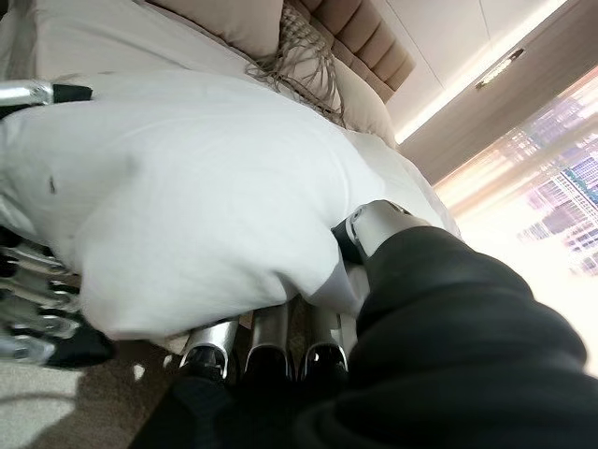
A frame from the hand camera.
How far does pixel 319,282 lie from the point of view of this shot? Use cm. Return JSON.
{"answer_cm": 10.8}
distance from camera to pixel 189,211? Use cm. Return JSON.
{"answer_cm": 9.3}
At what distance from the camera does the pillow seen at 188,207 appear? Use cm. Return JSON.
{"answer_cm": 9.3}
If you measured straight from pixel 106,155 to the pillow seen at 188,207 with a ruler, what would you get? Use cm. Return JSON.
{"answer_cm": 3.2}
